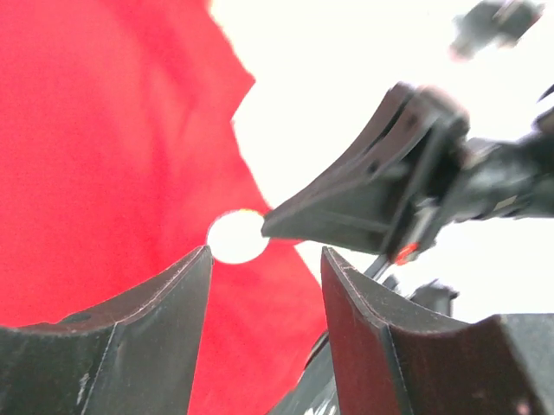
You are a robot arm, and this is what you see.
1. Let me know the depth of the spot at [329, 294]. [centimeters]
12.5
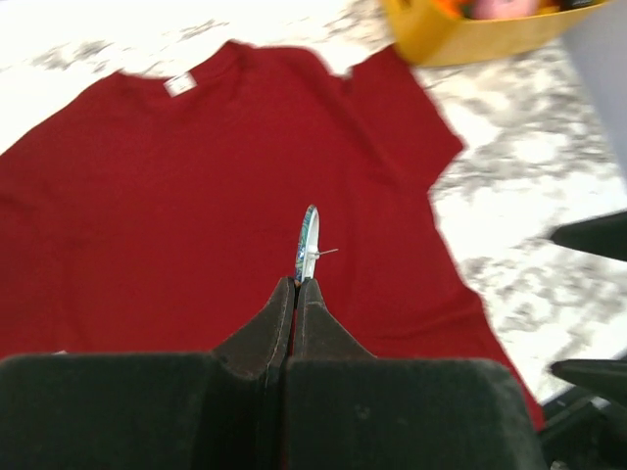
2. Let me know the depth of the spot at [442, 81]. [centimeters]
56.8
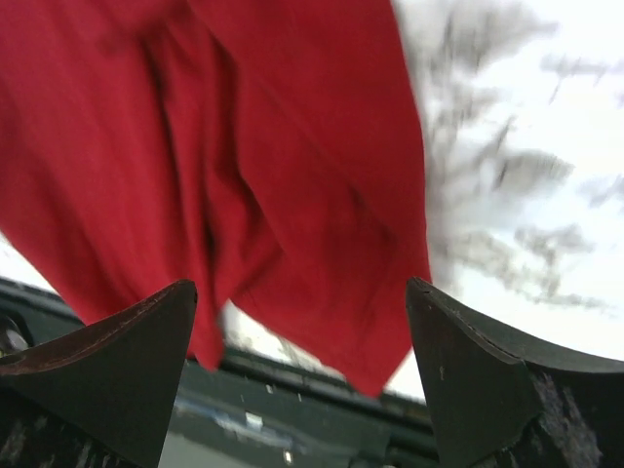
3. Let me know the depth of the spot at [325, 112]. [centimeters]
16.4
